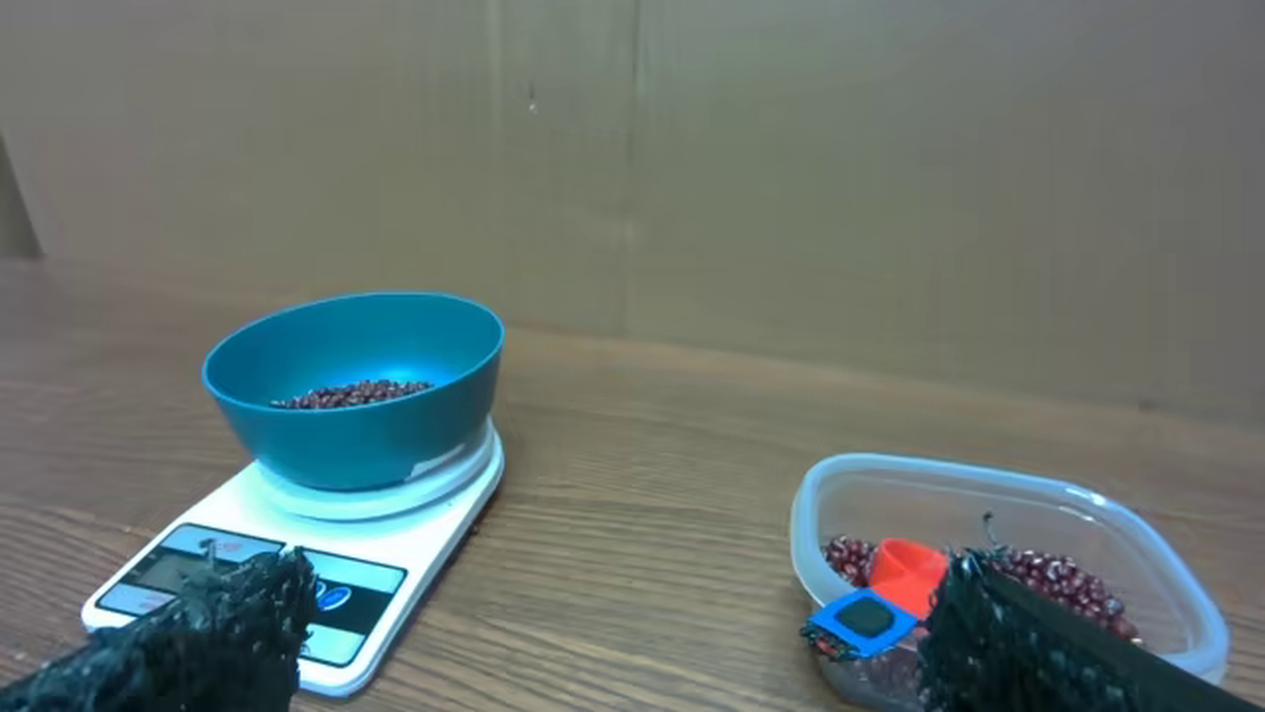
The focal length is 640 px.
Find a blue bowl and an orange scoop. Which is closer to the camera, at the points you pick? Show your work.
Blue bowl: pixel (410, 335), depth ≈ 45.9 cm
Orange scoop: pixel (912, 566), depth ≈ 30.7 cm
Depths: 30.7 < 45.9
Closer: orange scoop
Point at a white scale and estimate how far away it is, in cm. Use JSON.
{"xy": [380, 536], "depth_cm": 34.4}
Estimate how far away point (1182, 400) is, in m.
0.540
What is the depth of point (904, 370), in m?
0.597
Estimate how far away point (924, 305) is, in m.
0.571
